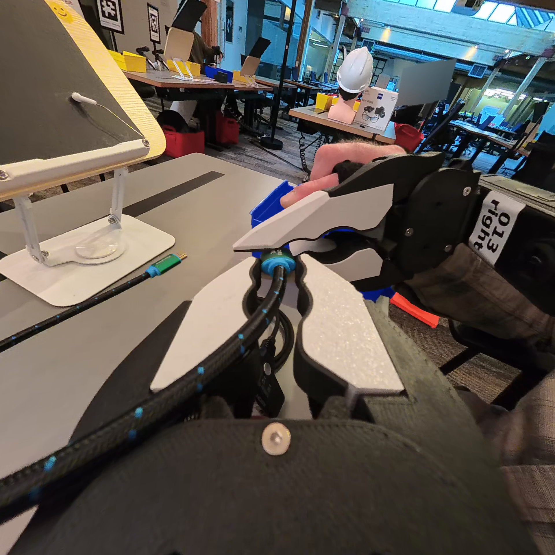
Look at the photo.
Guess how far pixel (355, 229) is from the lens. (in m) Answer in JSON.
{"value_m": 0.147}
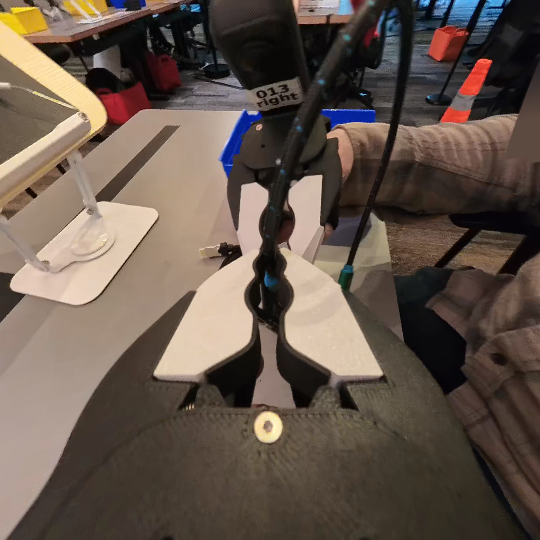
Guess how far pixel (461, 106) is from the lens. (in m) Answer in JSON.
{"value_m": 1.047}
